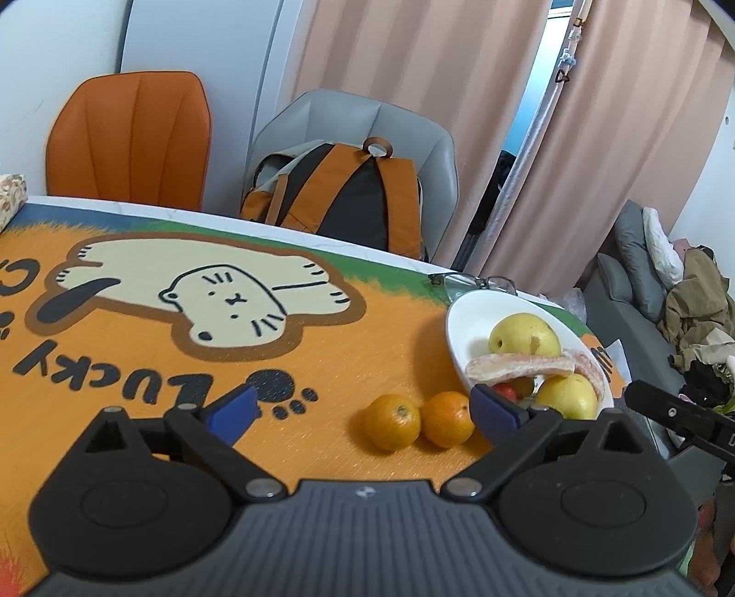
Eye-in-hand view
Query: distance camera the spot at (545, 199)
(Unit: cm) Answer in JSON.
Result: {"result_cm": 145.0}
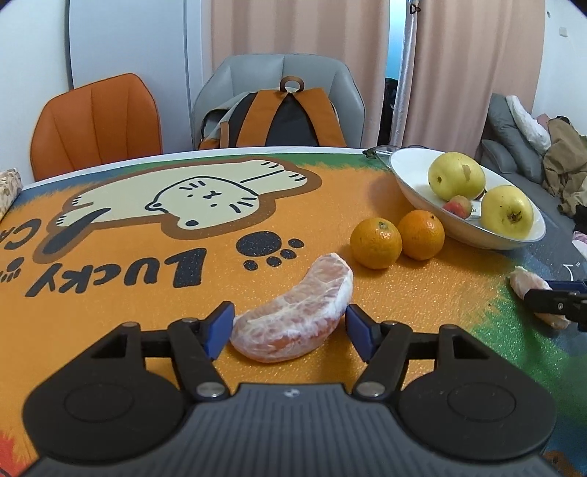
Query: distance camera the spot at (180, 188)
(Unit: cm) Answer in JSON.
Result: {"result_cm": 29.3}
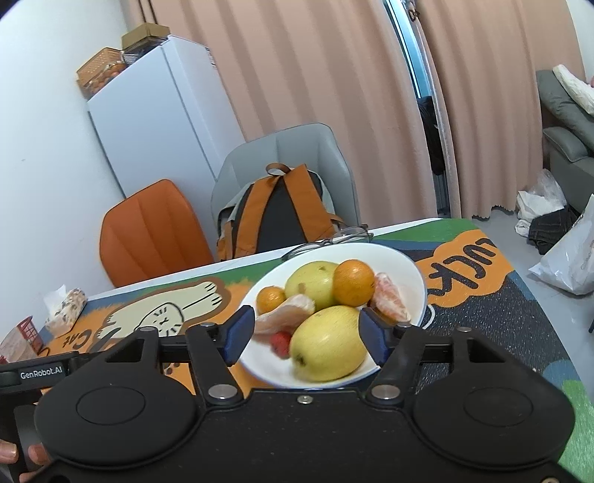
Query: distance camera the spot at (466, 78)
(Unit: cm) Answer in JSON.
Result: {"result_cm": 108.0}
